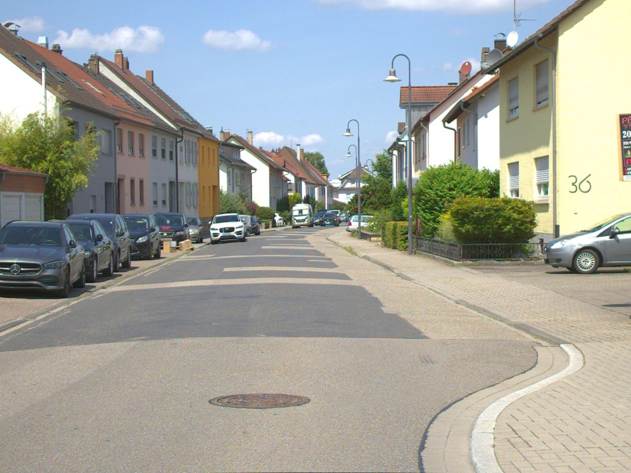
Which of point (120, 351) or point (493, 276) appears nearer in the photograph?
point (120, 351)

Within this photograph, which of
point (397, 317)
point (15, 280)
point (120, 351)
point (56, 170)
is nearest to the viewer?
point (120, 351)

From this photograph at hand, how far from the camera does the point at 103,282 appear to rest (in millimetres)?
31918

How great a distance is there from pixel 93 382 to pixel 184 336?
12.6 ft

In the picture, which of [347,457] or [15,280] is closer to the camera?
[347,457]

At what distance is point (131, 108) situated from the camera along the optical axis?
71854 mm

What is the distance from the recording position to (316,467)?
8272mm

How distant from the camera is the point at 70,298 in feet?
86.4

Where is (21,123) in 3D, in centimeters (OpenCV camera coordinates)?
(-1272, -487, 5843)

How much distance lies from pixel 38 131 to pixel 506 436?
4946 centimetres

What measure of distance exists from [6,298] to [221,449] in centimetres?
1794

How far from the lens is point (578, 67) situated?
1480 inches

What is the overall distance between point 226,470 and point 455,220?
3393cm

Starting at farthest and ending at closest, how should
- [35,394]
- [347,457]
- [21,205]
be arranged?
[21,205] → [35,394] → [347,457]

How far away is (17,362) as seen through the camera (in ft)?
49.0

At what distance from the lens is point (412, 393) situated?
11.6m

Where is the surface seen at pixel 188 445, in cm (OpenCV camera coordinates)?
(-85, 139, 903)

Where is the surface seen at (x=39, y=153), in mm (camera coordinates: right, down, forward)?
(-11637, -3465, 56871)

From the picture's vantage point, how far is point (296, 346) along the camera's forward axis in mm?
15162

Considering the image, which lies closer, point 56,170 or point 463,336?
point 463,336

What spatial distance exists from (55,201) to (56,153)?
2.34 meters

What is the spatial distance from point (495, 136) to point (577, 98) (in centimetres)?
1617

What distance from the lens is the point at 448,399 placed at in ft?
36.7
